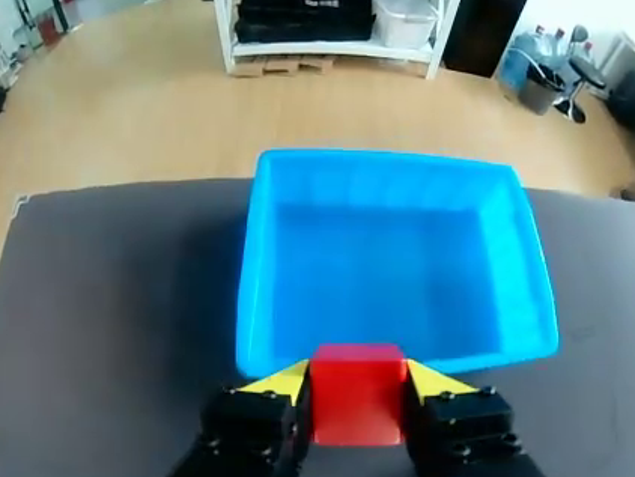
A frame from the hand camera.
How far away does pixel (265,45) sit from the point where this was shot? Give it in metres. Just the number. -> 1.41
Can you tell how far pixel (149,191) is from the camera? Give it in metres. Just the number. -> 0.32
Estimate the real-world distance between pixel (265,45) and pixel (444,244). Give it in metres. Just the number. -> 1.56
How far does the camera sit from pixel (539,128)? Give it in metres. Just the number. -> 1.41
Please report the distance between the lens and pixel (399,103). Give it in metres. Just the number. -> 1.42
